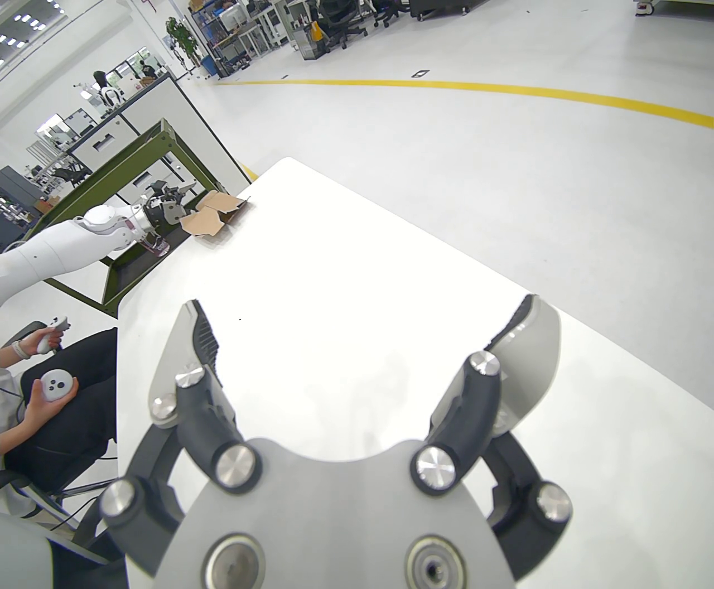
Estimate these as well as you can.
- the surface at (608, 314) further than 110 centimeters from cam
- no
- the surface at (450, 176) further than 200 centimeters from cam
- no
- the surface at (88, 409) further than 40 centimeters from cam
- yes
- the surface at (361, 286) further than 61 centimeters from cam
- no
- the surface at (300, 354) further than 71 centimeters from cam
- no
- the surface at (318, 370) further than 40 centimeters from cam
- no
